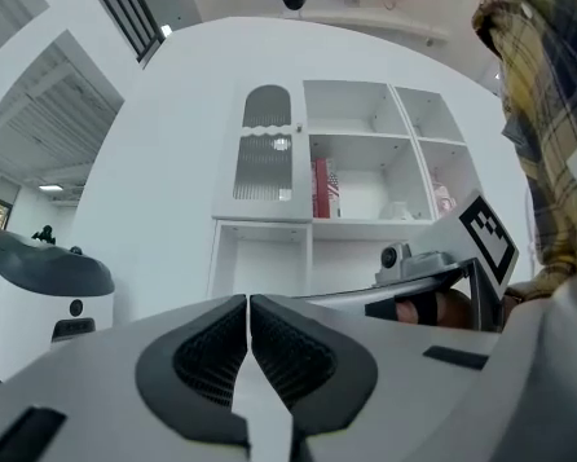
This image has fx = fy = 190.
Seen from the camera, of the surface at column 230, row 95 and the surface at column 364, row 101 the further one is the surface at column 230, row 95.
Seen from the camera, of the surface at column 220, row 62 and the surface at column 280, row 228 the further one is the surface at column 220, row 62.
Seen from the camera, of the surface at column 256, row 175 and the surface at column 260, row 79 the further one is the surface at column 260, row 79.
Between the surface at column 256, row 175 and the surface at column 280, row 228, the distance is 7.1 inches.
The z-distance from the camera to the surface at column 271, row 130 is 24.4 inches.
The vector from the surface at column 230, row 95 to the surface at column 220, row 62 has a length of 18.7 inches.
